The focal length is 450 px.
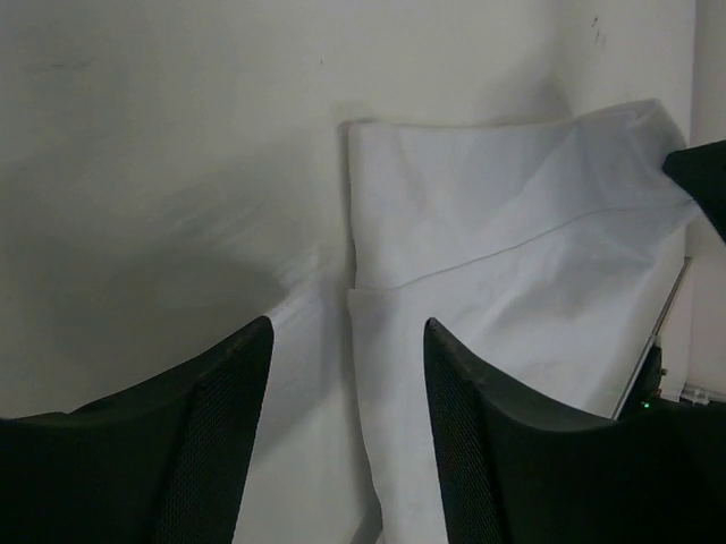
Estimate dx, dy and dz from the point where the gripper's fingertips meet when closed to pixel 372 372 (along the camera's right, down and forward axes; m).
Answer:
(0.010, 0.025, 0.045)

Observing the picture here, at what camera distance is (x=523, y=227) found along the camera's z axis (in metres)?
0.273

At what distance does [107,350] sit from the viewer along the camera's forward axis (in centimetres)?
11.9

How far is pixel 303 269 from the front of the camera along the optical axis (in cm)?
16.2

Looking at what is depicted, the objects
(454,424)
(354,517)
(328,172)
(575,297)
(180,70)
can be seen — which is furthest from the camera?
(575,297)

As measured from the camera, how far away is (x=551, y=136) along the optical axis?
285 millimetres

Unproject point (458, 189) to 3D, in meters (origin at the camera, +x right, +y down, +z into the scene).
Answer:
(0.048, -0.043, 0.223)

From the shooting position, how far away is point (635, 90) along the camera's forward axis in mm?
395

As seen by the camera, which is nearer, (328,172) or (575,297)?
(328,172)

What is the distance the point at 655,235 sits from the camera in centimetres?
30.6

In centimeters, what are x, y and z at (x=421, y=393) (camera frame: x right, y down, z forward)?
(2.8, 5.7, 21.6)

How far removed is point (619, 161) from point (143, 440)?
12.40 inches

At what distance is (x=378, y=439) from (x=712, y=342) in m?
0.792

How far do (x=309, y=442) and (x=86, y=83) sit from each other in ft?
0.459

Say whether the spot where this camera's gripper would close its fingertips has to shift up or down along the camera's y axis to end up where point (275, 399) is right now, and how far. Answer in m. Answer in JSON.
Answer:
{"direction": "down", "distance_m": 0.028}

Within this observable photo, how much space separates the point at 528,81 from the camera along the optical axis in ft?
0.846

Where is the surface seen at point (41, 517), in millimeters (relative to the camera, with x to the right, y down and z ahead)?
(-36, 27, 49)

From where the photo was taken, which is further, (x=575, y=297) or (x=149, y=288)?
(x=575, y=297)

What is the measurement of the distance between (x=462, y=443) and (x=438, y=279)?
0.133 metres

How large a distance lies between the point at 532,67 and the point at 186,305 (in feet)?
0.778

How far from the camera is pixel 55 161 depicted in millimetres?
104

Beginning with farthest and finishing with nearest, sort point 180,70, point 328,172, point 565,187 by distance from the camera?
point 565,187
point 328,172
point 180,70

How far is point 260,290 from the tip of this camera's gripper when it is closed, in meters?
0.031

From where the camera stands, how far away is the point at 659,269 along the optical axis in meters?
0.557

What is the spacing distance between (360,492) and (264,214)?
0.135 m

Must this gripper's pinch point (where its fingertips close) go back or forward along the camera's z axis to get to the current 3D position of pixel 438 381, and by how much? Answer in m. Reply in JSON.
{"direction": "back", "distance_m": 0.030}

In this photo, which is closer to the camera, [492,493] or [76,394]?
[492,493]
